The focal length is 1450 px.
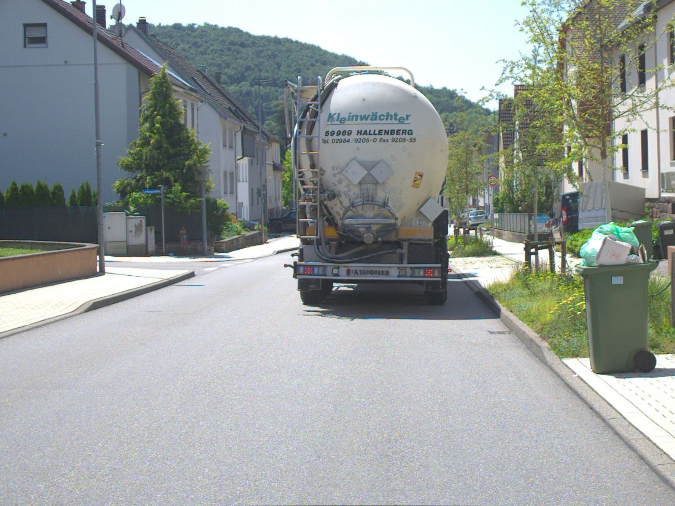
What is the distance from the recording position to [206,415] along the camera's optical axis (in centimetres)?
1119

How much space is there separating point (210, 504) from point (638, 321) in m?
6.64

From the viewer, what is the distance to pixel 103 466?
9.12 m

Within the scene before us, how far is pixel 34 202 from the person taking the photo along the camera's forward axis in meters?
49.2

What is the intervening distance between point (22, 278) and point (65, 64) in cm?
3199

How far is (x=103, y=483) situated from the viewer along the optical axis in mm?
8412

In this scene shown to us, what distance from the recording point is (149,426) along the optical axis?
1065cm

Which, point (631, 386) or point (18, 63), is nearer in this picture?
point (631, 386)

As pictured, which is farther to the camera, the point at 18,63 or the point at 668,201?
the point at 18,63

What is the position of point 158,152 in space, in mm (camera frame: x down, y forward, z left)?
(-3603, 52232, 6446)

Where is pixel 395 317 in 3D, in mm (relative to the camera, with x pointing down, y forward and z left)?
(972, 21963, -877)

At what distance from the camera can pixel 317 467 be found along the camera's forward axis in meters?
9.01

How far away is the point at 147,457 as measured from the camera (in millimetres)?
9209

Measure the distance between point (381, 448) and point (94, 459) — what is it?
1.89 m

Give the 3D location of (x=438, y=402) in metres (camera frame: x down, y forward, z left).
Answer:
(1.26, 12.22, -0.85)

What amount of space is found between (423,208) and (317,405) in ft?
36.2

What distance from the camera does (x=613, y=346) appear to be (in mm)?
13441

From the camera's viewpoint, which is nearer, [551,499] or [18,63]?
[551,499]

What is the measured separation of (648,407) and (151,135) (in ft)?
155

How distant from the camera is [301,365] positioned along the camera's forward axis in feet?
49.0

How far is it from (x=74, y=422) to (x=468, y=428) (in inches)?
115

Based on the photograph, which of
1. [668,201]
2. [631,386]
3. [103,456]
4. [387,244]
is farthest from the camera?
[668,201]

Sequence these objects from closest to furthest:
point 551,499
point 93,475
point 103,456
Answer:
point 551,499 < point 93,475 < point 103,456
